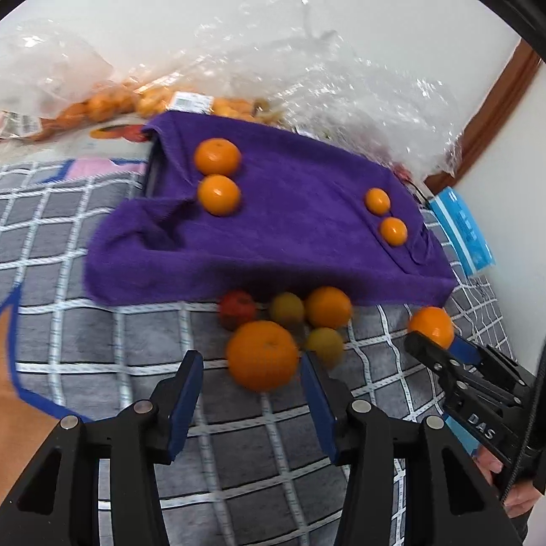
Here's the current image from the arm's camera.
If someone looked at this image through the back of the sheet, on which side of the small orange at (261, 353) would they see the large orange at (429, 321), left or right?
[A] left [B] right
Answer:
[A] left
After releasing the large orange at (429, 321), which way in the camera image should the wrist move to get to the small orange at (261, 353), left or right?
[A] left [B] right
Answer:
[A] left
